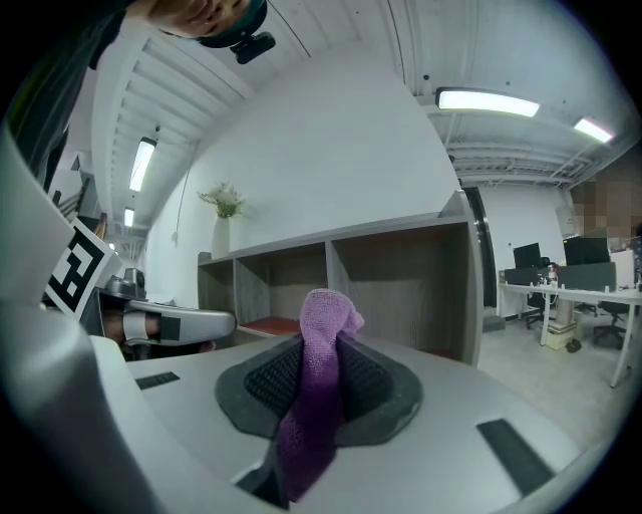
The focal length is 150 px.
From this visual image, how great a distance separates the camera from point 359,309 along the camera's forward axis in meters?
0.381

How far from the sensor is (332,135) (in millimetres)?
469

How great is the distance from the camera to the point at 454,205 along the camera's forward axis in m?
0.213

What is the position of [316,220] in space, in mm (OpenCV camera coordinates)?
(-17, -117, 465)

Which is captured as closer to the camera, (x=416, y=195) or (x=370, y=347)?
(x=370, y=347)

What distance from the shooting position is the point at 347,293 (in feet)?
1.154

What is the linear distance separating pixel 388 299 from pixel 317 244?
22.4 centimetres

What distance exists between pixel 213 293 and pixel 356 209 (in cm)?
67.9

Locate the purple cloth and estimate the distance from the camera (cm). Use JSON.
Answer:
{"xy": [318, 376], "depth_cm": 9.2}

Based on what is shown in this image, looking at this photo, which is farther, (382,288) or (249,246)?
(249,246)

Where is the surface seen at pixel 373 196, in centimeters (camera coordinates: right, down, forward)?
(14.5, -17.2, 39.5)

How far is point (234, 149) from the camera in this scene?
773 mm

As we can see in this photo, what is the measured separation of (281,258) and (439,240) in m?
0.446

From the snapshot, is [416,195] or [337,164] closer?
[416,195]

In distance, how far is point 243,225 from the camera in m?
0.626

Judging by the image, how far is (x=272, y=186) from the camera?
567 mm

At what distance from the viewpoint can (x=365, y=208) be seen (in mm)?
403

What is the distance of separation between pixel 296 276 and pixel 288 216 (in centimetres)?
21.3
